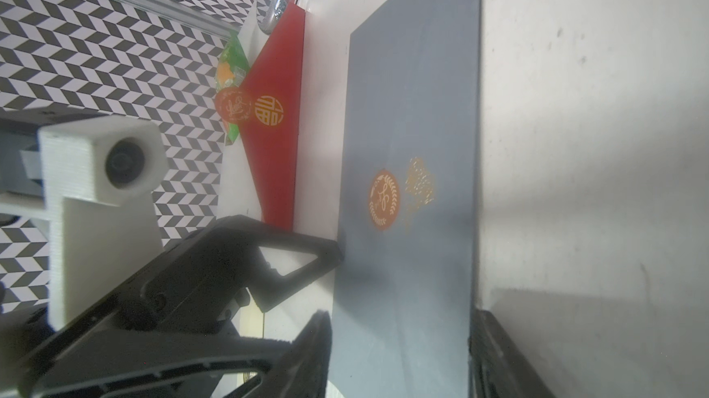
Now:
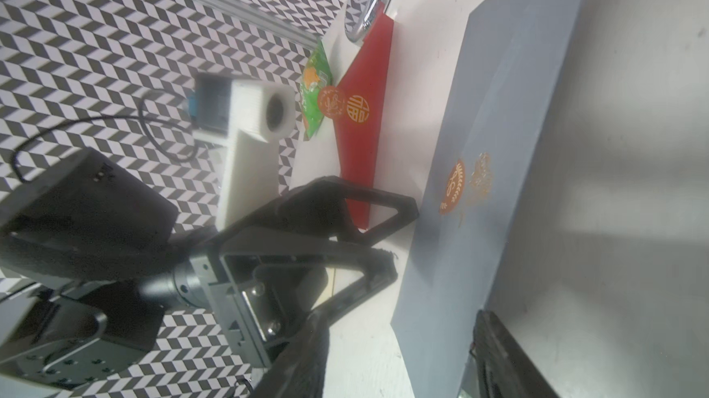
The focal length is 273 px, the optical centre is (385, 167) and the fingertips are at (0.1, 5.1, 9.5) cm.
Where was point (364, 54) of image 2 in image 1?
[270, 49]
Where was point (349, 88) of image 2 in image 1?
[255, 88]
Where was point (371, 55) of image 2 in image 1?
[279, 50]
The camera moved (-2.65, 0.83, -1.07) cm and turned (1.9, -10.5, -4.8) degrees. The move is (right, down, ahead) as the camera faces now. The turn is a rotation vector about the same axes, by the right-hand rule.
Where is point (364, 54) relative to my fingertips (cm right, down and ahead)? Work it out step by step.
Match in image 1: (270, 49)
Lens distortion: small
Without the rotation = (270, 49) rotated by (-1.9, 10.5, 4.8) degrees = (335, 59)
Shift in x = 335 - 364 = -29 px
Pixels from centre = 335 - 385 = -50 px
Depth = (focal length * move right - pixels from centre * move ahead) / shift = (273 * (-2.65) - (-50) * (-1.07)) / (-29) = (-723.45 - 53.5) / (-29) = -776.95 / (-29) = 26.8 cm
Right of the camera: about -2.1 cm
Down from the camera: about -10.4 cm
From the fingertips = (right, down, depth) - fingertips = (-2.1, -10.4, 26.8) - (0.1, 5.1, 9.5) = (-2.2, -15.5, 17.3) cm
If I closed now, would that point be between the fingertips? no
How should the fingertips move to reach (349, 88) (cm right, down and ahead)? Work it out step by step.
Match in image 1: (255, 88)
Lens distortion: small
Without the rotation = (255, 88) rotated by (-1.9, 10.5, 4.8) degrees = (319, 95)
Shift in x = 319 - 349 = -30 px
Pixels from centre = 319 - 385 = -66 px
Depth = (focal length * move right - pixels from centre * move ahead) / shift = (273 * (-2.65) - (-66) * (-1.07)) / (-30) = (-723.45 - 70.62) / (-30) = -794.07 / (-30) = 26.5 cm
Right of the camera: about -3.5 cm
Down from the camera: about -7.2 cm
From the fingertips = (right, down, depth) - fingertips = (-3.5, -7.2, 26.5) - (0.1, 5.1, 9.5) = (-3.6, -12.3, 17.0) cm
If I closed now, would that point be between the fingertips? no
